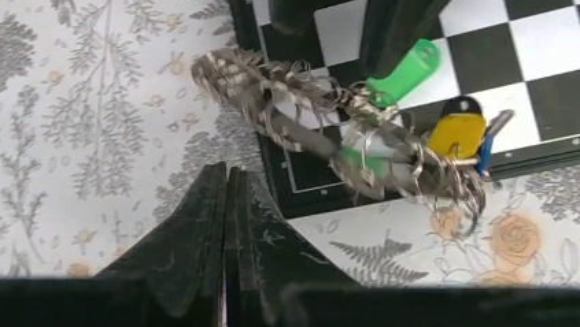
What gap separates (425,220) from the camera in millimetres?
373

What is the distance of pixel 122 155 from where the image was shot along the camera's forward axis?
407mm

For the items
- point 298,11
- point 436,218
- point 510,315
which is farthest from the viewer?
point 436,218

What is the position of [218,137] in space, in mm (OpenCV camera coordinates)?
(-49, -18, 395)

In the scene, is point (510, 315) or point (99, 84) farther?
point (99, 84)

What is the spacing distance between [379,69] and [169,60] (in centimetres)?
27.5

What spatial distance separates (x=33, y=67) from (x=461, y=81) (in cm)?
29.9

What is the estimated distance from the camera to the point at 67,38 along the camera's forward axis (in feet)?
1.35

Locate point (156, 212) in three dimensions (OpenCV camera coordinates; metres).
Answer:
(-0.092, 0.033, 0.404)

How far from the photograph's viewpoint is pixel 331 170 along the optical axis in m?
0.36

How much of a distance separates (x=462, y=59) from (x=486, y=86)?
0.02 meters

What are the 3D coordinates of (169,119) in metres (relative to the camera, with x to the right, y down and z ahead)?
(-0.083, -0.030, 0.400)

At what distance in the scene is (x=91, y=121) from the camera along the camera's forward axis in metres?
0.41

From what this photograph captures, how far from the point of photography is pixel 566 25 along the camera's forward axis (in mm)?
335

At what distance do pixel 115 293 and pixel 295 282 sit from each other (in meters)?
0.05

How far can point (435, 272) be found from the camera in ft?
1.22

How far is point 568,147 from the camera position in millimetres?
338

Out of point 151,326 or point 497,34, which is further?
point 497,34

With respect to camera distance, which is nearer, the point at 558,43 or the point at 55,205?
the point at 558,43

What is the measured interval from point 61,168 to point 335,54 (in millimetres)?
214

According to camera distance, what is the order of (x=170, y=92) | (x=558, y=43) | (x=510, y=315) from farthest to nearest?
1. (x=170, y=92)
2. (x=558, y=43)
3. (x=510, y=315)

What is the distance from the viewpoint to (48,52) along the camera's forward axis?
416 mm

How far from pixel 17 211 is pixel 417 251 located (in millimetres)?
283
